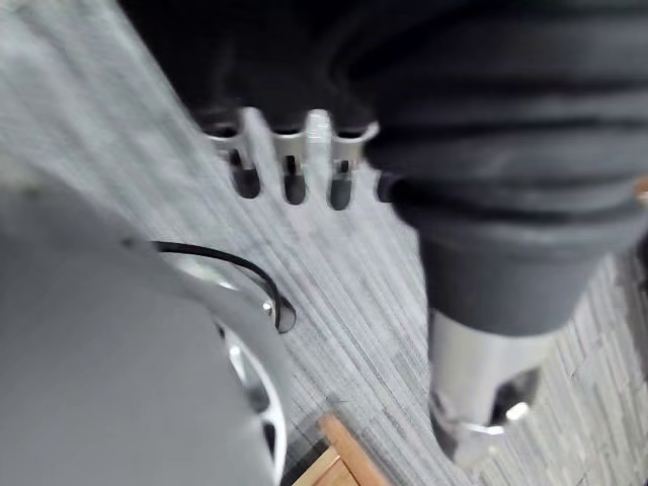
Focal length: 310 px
Input: Find the depth of the spot at pixel [582, 438]. In inches, please.
Output: 48.1
Input: What distance separates the spot at pixel [545, 241] from the camera in inches?
Output: 2.7
Input: What depth does the camera see the spot at pixel [139, 346] at in inches?
Output: 4.3
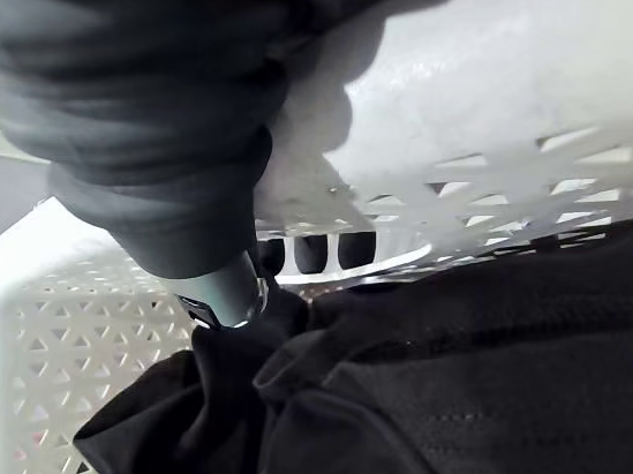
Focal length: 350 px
Input: Find the depth of the spot at pixel [180, 135]. In inches, please.
Output: 1.9
Input: What distance separates the spot at pixel [607, 276] from the camera in inches?
Output: 4.1
Input: What depth does the camera see the spot at pixel [344, 223] at in inches?
Output: 4.1
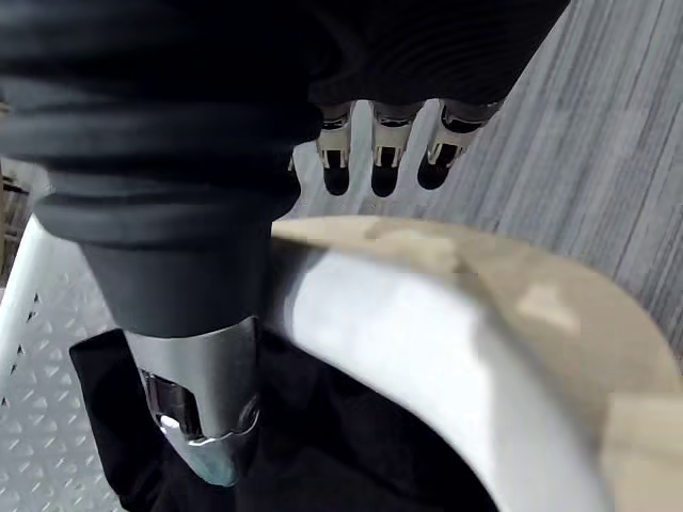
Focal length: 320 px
Input: Find the depth of the spot at pixel [635, 274]. In inches, please.
Output: 19.4
Input: What distance separates the spot at pixel [589, 32] from the camera in inches?
Output: 22.8
Input: What depth does the camera see the spot at pixel [184, 180] at in inches?
Output: 1.8
